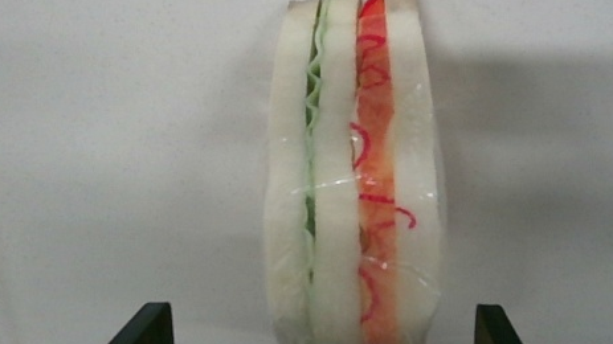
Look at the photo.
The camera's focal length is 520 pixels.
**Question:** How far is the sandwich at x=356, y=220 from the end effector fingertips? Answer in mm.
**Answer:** 43 millimeters.

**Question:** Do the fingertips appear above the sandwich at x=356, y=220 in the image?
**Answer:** No.

